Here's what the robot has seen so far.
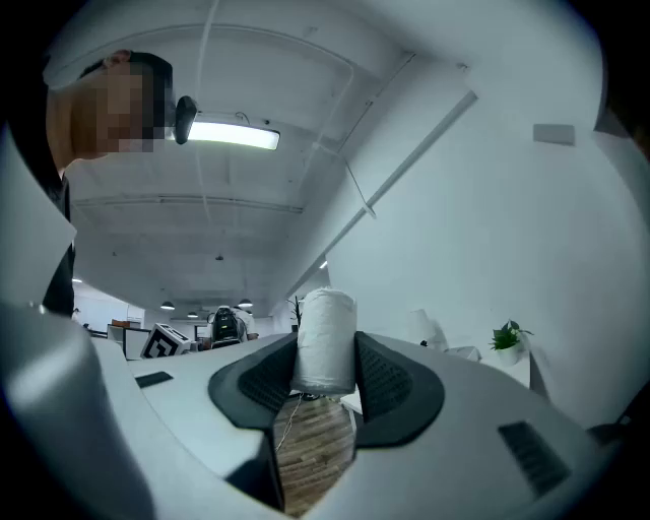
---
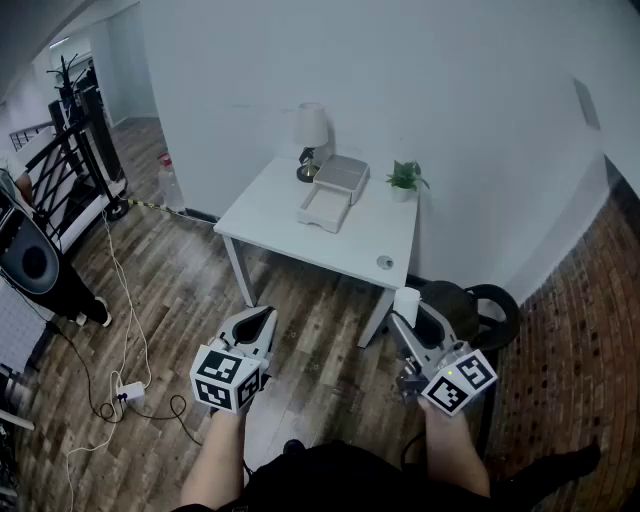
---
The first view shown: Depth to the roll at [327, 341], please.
Looking through the camera, the roll at [327, 341] is about 0.09 metres away.
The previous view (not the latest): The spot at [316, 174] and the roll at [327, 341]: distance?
In the real scene, the spot at [316, 174] and the roll at [327, 341] are separated by 2.66 metres, point to point.
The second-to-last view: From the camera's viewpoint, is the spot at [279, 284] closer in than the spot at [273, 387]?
No.
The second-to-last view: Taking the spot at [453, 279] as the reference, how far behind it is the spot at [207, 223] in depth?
Relative to the camera, the spot at [207, 223] is deeper than the spot at [453, 279] by 2.23 metres.
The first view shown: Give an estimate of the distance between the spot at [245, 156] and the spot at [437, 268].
The distance of the spot at [245, 156] from the spot at [437, 268] is about 2.73 metres.
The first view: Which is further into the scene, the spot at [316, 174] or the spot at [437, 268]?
Comparing how far the spot at [316, 174] and the spot at [437, 268] are from the camera, the farther is the spot at [316, 174].
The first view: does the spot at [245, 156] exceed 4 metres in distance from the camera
No.
